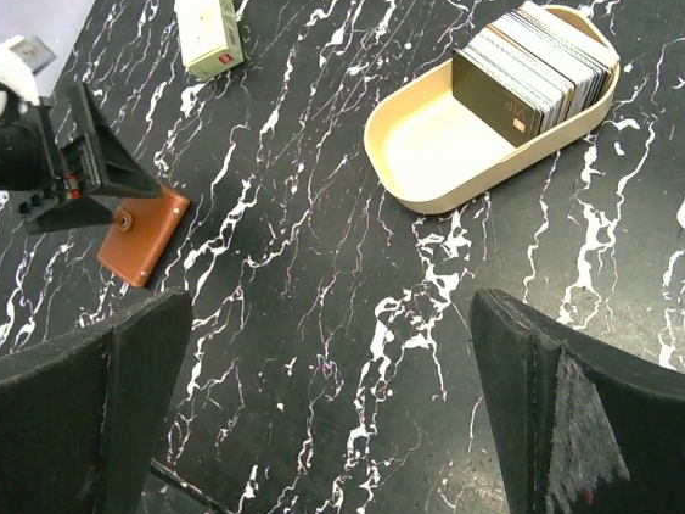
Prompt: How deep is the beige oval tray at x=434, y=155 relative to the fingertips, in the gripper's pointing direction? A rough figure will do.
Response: 0.23 m

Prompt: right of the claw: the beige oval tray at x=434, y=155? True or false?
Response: true

